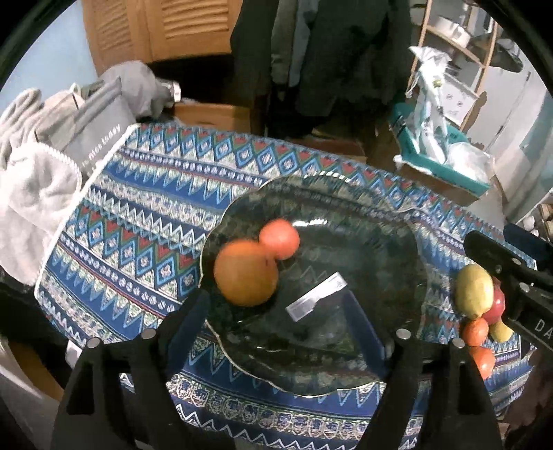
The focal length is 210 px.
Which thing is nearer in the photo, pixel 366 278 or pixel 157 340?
pixel 157 340

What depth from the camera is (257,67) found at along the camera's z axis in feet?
1.363

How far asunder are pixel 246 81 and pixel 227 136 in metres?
0.269

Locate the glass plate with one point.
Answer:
(397,221)

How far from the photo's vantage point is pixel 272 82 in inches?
17.81

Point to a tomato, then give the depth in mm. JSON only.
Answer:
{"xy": [280, 239], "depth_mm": 225}

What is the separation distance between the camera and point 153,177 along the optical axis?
0.972ft

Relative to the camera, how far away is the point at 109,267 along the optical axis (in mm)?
226

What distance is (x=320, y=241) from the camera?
0.264 metres

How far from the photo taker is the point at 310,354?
0.653 ft

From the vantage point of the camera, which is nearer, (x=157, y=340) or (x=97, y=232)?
(x=157, y=340)

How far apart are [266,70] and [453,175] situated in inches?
22.01

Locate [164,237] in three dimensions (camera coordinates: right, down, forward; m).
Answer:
(-0.149, 0.006, 0.259)

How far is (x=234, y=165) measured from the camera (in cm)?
31.0

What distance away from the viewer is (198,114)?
681 millimetres

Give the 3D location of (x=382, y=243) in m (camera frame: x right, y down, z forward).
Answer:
(0.134, 0.012, 0.242)

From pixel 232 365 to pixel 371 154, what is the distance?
0.689 m

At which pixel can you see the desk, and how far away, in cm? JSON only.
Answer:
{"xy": [137, 214], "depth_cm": 26.8}

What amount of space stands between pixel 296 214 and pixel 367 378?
0.211 metres

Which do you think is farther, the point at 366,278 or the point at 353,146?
the point at 353,146
